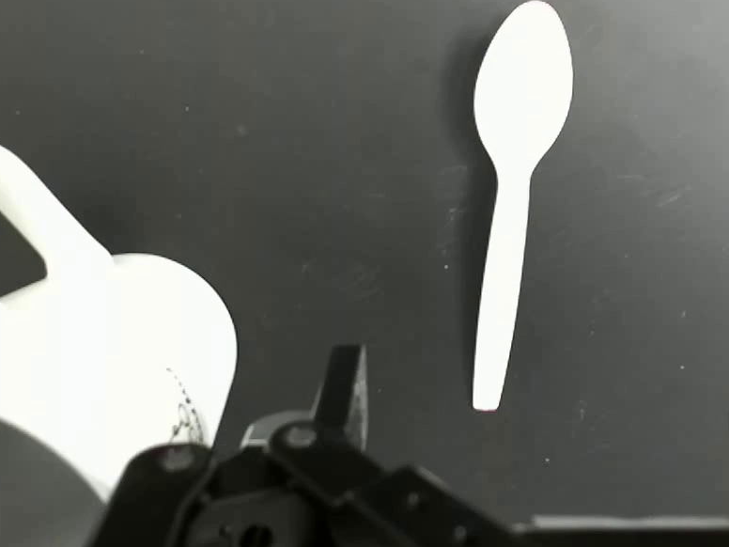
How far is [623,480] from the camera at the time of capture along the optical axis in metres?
0.270

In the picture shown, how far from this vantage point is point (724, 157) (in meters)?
0.236

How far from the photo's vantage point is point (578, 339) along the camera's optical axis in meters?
0.255

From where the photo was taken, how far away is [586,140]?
0.774 feet

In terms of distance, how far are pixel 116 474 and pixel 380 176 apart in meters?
0.140

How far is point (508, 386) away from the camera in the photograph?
0.261 m

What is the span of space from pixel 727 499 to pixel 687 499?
17 millimetres

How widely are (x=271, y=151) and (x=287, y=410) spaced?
0.097m

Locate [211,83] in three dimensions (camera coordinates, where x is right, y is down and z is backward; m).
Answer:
(-0.050, -0.063, -0.234)

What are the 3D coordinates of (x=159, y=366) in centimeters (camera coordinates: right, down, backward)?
(-5.1, 2.3, -17.6)

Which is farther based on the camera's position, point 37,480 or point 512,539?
point 37,480

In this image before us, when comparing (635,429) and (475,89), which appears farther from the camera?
(635,429)

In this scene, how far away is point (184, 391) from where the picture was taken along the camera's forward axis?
18.1 centimetres

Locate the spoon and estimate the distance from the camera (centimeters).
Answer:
(514,179), 23.2 centimeters

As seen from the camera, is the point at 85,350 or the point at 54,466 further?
the point at 54,466

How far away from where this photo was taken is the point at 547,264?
0.248 m

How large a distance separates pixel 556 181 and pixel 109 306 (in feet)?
0.493

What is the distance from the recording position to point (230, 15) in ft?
0.750
